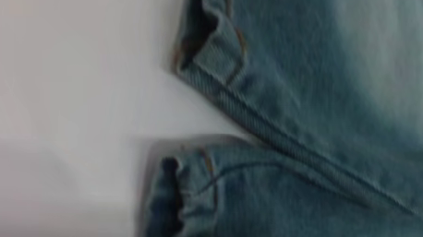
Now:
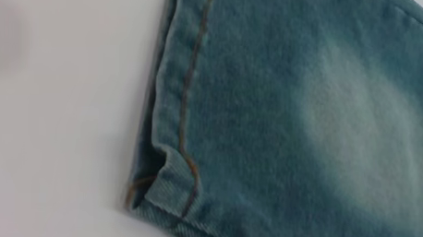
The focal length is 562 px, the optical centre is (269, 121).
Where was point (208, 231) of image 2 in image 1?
[247, 104]
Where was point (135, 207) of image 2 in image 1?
[183, 68]
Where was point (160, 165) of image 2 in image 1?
[208, 30]
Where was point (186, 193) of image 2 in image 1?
[233, 62]
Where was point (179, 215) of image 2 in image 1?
[224, 83]
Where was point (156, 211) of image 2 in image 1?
[203, 76]
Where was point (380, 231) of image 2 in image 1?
[391, 128]
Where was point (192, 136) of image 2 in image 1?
[237, 7]
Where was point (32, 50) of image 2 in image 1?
out of view
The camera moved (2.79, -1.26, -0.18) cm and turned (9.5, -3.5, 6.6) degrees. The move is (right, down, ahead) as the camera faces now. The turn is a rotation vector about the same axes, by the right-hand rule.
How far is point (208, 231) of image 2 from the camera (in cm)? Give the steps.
Same point in image 1: (247, 104)
Lens distortion: small
Without the rotation = (247, 104) rotated by (-9.5, 3.5, -6.6) degrees = (285, 198)
Parallax in x = 285 - 208 = 77 px
Pixels from centre = 285 - 269 = 16 px
Depth = (focal length * move right - pixels from centre * move ahead) / parallax = (562 * 2.79 - 16 * (-0.18)) / 77 = (1567.98 - (-2.88)) / 77 = 1570.86 / 77 = 20.4 cm
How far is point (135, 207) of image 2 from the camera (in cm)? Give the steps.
Same point in image 1: (183, 68)
Lens distortion: small
Without the rotation = (183, 68) rotated by (-9.5, 3.5, -6.6) degrees = (218, 169)
Parallax in x = 218 - 135 = 83 px
Pixels from centre = 218 - 269 = -51 px
Depth = (focal length * move right - pixels from centre * move ahead) / parallax = (562 * 2.79 - (-51) * (-0.18)) / 83 = (1567.98 - 9.18) / 83 = 1558.8 / 83 = 18.8 cm
